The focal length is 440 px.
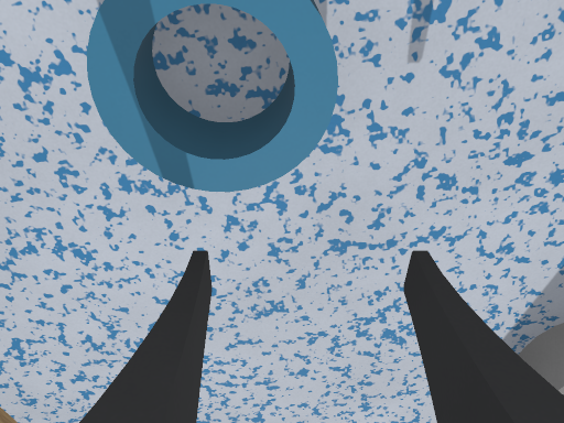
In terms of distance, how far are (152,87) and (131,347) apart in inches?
4.18

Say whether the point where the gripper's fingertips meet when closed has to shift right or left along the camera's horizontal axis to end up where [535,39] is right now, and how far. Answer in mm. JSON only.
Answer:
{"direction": "right", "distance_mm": 53}

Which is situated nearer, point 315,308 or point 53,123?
point 53,123

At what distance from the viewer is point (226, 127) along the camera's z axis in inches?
4.39

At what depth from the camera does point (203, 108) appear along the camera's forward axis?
111 millimetres

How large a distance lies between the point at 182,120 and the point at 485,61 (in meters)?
0.074

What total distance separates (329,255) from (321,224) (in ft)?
0.043

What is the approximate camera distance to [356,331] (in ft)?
0.544

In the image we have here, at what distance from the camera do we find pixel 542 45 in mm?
106

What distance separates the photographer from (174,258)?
14.1 centimetres

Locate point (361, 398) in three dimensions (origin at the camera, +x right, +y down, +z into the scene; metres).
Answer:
(0.035, 0.081, 0.193)

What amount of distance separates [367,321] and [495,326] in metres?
0.050

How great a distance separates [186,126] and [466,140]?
7.4cm

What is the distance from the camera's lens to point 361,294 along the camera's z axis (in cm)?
15.4

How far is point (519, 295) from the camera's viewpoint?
15.8 centimetres

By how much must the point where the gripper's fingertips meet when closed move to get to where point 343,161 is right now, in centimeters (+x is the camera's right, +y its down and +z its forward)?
(1.0, -2.9, 0.5)

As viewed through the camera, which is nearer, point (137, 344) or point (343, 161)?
point (343, 161)

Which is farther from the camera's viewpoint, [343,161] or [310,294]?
[310,294]

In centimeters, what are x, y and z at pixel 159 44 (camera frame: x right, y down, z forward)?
(-2.8, -3.8, 10.2)

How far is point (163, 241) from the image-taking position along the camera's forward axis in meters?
0.136

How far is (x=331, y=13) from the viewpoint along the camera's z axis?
0.099 meters

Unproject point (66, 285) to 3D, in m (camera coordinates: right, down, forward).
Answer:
(-0.071, 0.024, 0.146)

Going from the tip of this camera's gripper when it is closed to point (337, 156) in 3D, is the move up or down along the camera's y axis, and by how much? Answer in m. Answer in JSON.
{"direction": "up", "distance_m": 0.030}

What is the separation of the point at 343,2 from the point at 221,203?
0.203ft

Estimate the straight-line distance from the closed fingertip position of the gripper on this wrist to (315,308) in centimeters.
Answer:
4.5
